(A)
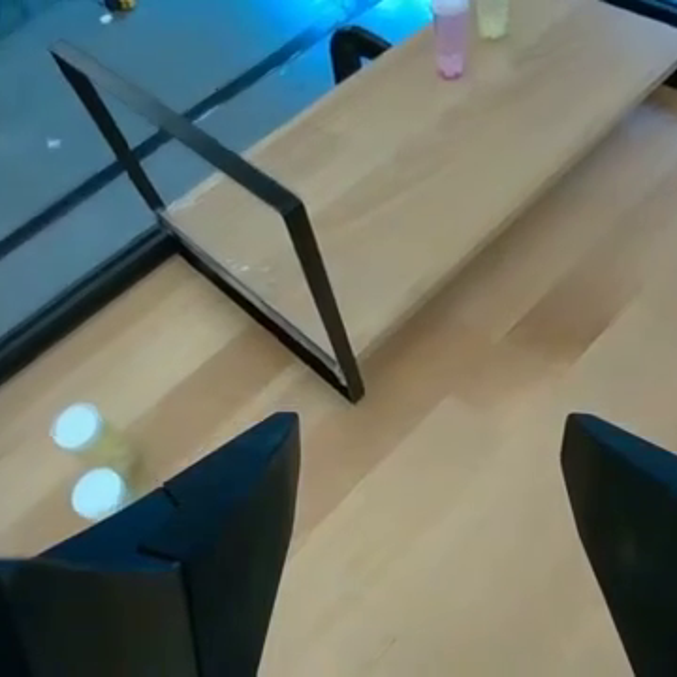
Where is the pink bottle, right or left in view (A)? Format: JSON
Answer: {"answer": "right"}
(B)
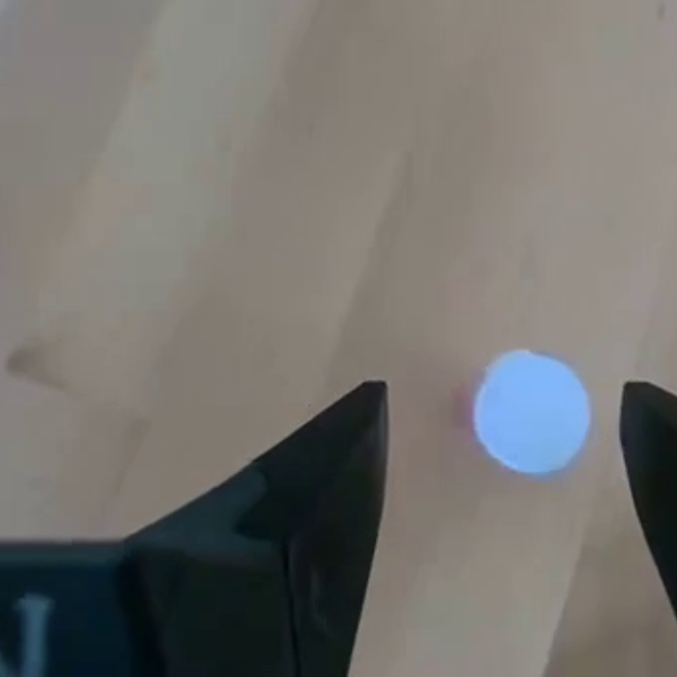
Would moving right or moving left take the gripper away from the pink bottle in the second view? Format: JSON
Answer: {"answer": "left"}
